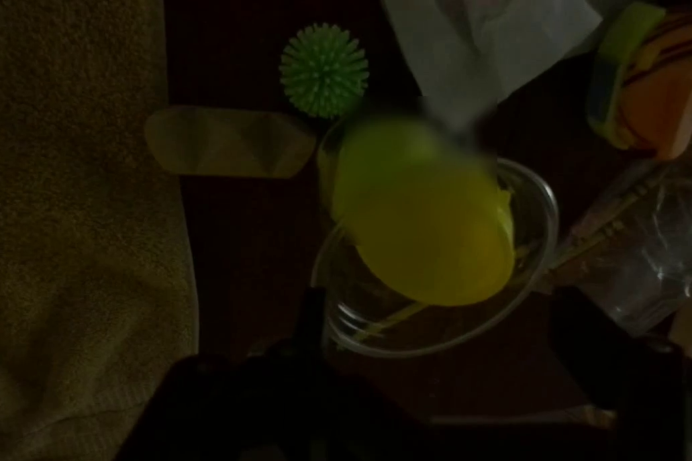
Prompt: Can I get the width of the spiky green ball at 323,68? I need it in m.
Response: 0.039 m or so.

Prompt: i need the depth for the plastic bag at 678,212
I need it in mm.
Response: I'd estimate 320 mm.

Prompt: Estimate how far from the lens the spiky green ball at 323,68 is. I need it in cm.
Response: The camera is 21.9 cm from the spiky green ball at 323,68.

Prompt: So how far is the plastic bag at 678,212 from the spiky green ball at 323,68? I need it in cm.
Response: Around 25.3 cm.

